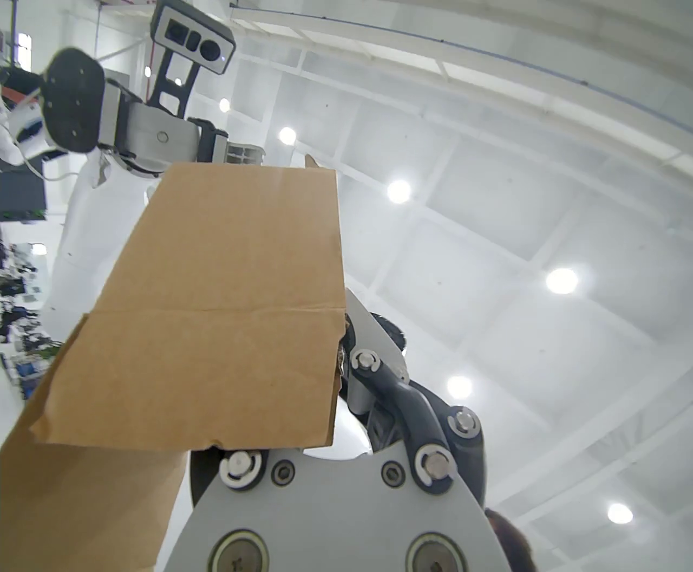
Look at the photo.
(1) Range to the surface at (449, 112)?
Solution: 4.41 m.
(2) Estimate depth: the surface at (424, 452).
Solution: 0.06 m.
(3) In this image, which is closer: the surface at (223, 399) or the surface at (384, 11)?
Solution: The surface at (223, 399).
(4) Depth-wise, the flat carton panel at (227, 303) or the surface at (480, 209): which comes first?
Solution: The flat carton panel at (227, 303).
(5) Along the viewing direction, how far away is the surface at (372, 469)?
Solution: 0.06 m.
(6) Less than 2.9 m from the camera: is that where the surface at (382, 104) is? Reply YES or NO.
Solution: NO.
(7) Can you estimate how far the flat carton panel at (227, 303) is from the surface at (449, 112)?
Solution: 5.72 m.
